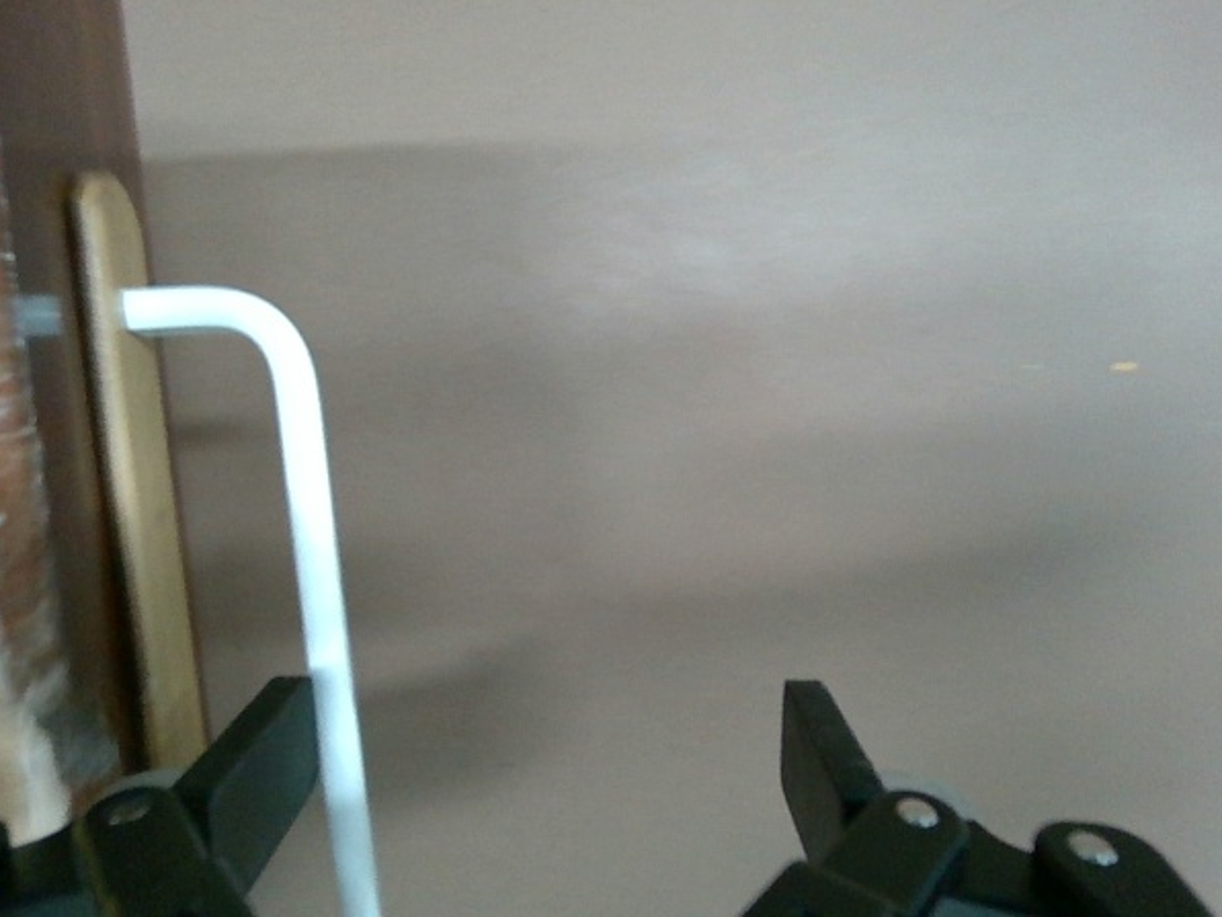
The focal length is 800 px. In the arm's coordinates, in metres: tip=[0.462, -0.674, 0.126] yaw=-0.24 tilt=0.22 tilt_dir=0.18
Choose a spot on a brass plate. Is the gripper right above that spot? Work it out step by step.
Brass plate: at (128, 405)
Where the gripper would land: (502, 602)
Gap right in the image ≈ -0.081 m
Gap up in the image ≈ 0.069 m
Image right, in the arm's axes = (cos(yaw), sin(yaw)) = (cos(-0.24), sin(-0.24)) = (0.971, -0.238)
Image up, in the arm's axes = (-sin(yaw), cos(yaw)) = (0.238, 0.971)
Move = gap right × image right + gap up × image up = -0.081 × (0.971, -0.238) + 0.069 × (0.238, 0.971) = (-0.062, 0.086) m
New position = tip + move = (0.462, -0.674) + (-0.062, 0.086) = (0.400, -0.588) m
Length of the move = √((-0.062)² + 0.086²) = 0.106 m
Lined up (within 0.02 m)? 0.106 ≥ 0.02, so no
